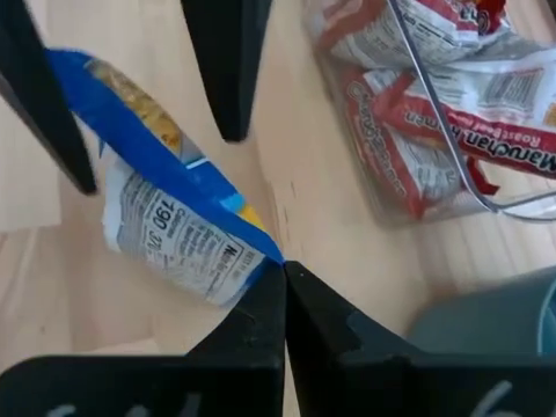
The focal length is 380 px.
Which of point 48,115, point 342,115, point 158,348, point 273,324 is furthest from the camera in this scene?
point 342,115

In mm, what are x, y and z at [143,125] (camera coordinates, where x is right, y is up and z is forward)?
(-47, 29, 126)

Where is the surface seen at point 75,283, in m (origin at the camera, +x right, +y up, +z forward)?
(-0.124, -0.046, 0.219)

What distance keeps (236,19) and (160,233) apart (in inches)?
2.96

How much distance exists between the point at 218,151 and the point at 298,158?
0.205ft

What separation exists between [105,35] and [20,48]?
221mm

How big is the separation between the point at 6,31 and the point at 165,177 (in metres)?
0.057

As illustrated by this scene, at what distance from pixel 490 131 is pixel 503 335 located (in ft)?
0.419

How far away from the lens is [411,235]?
1.003ft

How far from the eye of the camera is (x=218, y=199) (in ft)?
0.398

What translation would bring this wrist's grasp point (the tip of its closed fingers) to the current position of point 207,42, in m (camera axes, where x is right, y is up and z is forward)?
(-0.028, 0.078, 0.023)

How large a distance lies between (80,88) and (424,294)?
0.271 metres

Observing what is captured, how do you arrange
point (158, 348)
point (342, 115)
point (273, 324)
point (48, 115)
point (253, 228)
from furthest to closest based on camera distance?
point (342, 115) > point (158, 348) > point (253, 228) > point (48, 115) > point (273, 324)

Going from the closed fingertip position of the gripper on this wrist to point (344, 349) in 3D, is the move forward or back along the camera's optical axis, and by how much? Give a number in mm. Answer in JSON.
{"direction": "back", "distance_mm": 49}

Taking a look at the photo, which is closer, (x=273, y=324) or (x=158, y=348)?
(x=273, y=324)

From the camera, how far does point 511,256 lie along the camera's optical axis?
0.333 metres

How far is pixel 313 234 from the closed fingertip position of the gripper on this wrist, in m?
0.172

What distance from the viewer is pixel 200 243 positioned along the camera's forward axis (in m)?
0.124

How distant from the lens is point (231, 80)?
13.3 centimetres

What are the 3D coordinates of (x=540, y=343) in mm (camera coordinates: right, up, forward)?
(112, -58, 167)

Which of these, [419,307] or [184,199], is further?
[419,307]

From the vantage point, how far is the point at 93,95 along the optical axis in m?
0.127

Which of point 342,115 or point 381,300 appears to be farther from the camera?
point 342,115

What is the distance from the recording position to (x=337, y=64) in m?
0.310

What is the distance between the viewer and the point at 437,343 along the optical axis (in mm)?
231

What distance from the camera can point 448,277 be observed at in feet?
1.006

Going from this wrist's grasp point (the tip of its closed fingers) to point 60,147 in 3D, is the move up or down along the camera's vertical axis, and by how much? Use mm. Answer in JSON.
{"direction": "up", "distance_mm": 36}
